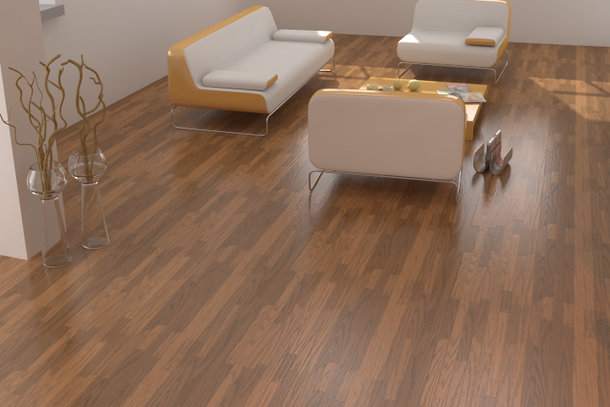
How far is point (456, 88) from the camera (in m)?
6.290
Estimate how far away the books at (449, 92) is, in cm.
615.0
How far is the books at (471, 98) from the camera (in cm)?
598.3
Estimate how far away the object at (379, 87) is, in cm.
619.0
